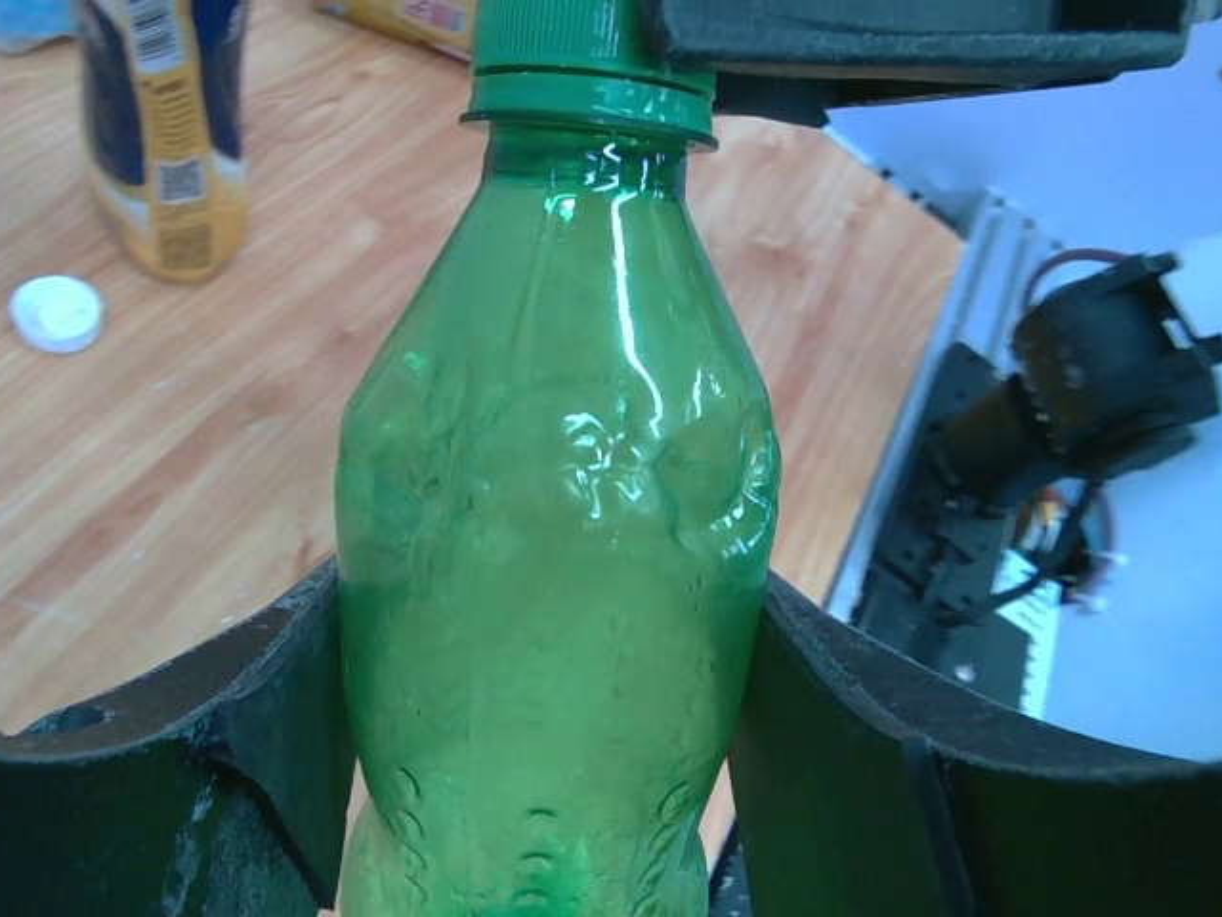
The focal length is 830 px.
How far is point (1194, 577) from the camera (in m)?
0.529
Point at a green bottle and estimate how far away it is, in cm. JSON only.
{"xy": [556, 482], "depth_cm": 9.2}
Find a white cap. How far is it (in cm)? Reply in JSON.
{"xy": [56, 306], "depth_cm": 32.5}
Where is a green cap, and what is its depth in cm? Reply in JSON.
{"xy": [568, 65], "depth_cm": 8.9}
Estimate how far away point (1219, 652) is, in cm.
50.4
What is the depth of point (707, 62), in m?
0.087
